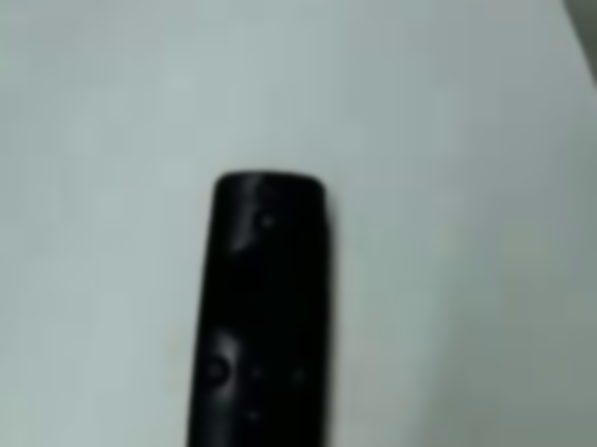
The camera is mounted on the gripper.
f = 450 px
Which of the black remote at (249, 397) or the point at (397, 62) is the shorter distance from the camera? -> The black remote at (249, 397)
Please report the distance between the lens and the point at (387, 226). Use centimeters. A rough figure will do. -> 16 cm
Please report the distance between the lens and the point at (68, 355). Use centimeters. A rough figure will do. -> 13 cm
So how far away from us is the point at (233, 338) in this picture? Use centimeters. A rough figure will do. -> 11 cm
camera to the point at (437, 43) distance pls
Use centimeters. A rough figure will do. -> 22 cm
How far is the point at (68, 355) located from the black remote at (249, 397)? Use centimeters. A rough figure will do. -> 7 cm
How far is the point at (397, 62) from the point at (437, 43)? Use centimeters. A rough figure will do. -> 3 cm
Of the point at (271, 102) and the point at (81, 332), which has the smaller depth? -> The point at (81, 332)
